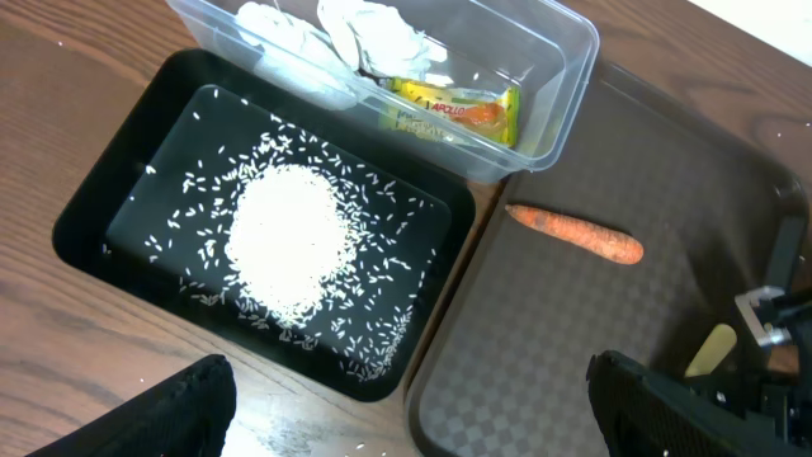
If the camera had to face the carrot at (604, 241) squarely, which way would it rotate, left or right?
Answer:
right
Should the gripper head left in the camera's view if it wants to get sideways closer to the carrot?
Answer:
no
